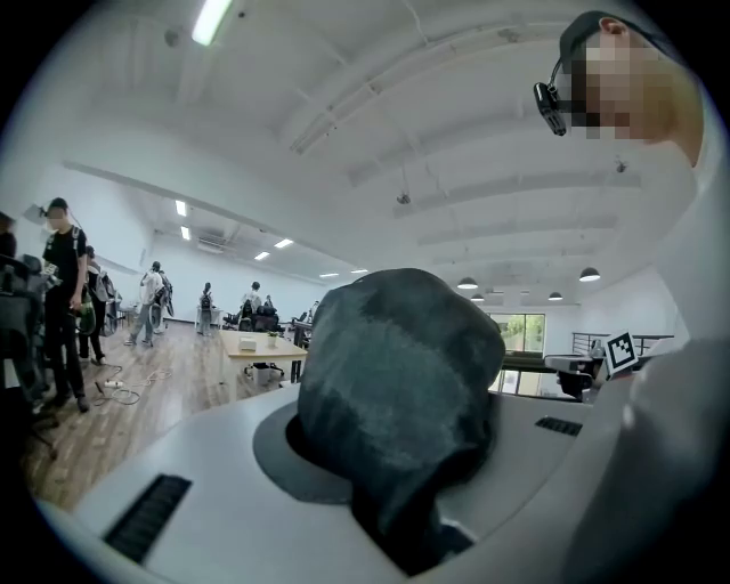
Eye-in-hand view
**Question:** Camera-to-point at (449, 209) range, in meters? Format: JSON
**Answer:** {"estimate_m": 3.39}

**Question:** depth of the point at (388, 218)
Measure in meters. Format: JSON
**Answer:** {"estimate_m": 3.91}

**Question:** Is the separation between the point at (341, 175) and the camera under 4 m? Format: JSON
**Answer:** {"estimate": true}

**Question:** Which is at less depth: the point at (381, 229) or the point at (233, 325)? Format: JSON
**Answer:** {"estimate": "point at (381, 229)"}

